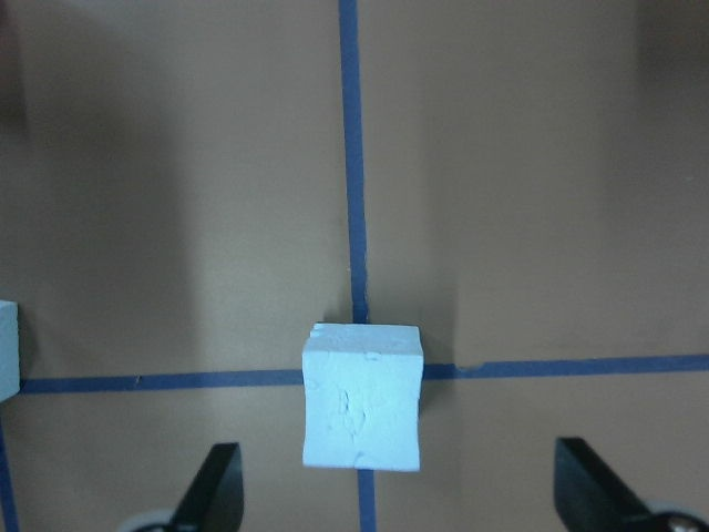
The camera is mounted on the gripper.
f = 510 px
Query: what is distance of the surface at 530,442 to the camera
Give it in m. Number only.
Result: 0.303
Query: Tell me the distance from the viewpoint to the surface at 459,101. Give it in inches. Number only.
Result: 10.9
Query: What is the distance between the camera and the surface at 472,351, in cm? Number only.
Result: 29.7
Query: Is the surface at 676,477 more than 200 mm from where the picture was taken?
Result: yes
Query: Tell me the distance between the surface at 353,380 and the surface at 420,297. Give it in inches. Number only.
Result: 2.9
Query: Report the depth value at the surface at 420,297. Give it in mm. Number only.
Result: 294
